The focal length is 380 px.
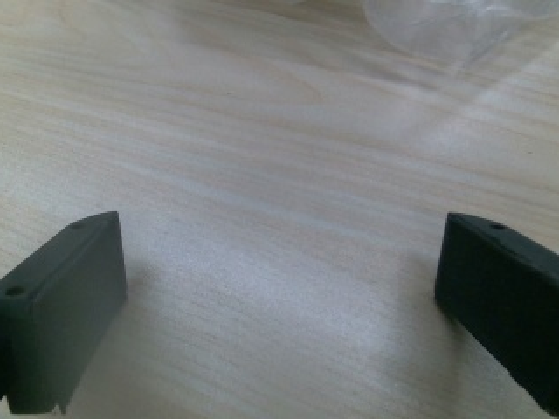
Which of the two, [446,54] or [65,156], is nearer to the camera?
[65,156]

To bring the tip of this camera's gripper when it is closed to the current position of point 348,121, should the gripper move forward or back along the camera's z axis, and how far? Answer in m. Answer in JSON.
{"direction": "forward", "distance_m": 0.022}

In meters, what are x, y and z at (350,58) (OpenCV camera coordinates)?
(0.027, -0.059, 0.149)

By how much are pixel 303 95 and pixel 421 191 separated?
5.3 cm

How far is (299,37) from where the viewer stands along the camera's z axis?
6.02 inches

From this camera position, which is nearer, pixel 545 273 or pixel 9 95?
pixel 545 273

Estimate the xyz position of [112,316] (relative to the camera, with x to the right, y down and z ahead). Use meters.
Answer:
(-0.043, 0.027, 0.093)

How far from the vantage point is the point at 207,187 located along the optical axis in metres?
0.117

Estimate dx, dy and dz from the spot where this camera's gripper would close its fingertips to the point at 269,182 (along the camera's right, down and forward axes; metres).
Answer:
(-0.002, -0.015, 0.007)

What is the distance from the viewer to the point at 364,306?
105 mm

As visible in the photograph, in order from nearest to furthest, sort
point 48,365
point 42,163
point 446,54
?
point 48,365 < point 42,163 < point 446,54

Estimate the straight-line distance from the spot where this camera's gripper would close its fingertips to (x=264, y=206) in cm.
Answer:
0.9

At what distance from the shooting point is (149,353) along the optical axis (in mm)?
94

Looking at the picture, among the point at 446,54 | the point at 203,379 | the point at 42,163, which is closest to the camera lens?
the point at 203,379

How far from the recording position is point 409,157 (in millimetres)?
129

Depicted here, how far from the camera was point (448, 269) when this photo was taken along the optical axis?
0.089 metres

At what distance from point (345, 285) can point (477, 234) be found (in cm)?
3.8

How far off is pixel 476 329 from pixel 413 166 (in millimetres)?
60

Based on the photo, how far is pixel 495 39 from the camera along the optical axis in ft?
0.525

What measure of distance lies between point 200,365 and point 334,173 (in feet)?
0.229

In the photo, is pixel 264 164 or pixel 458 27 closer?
pixel 264 164

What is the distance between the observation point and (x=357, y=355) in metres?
0.098

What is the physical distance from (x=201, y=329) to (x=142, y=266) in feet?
0.080

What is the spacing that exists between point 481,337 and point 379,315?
0.090 ft

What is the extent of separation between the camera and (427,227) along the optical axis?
117 mm

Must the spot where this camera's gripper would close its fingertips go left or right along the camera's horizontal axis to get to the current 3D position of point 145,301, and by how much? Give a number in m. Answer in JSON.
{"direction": "left", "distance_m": 0.035}

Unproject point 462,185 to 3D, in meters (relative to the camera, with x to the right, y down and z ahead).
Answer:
(0.058, -0.008, 0.126)
